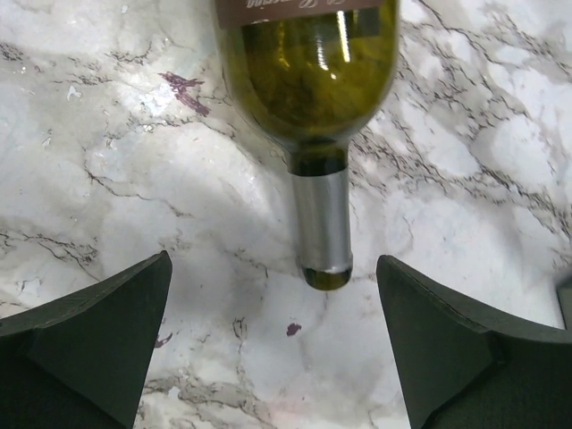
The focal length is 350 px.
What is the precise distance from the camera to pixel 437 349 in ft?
0.297

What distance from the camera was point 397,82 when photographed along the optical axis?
21.2 cm

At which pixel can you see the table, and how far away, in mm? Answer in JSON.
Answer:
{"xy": [134, 179], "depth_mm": 175}

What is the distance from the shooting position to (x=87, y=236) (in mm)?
172

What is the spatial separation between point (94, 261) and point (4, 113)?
0.252 ft

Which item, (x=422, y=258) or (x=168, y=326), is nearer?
(x=168, y=326)

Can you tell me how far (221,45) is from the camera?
129 mm

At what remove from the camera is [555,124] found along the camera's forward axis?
25.6 centimetres

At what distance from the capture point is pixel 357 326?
22.9 centimetres

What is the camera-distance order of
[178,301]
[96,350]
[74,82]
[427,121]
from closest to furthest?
[96,350], [74,82], [178,301], [427,121]

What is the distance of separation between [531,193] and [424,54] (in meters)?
0.135

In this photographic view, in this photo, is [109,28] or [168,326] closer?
[109,28]

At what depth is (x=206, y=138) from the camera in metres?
0.183

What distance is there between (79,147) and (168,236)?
5.9 centimetres

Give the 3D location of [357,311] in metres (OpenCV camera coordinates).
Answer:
(0.044, 0.060, 0.227)

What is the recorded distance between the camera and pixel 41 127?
0.523 feet

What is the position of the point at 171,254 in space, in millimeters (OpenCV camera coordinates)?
(-63, 19, 186)

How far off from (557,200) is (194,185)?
0.888 ft
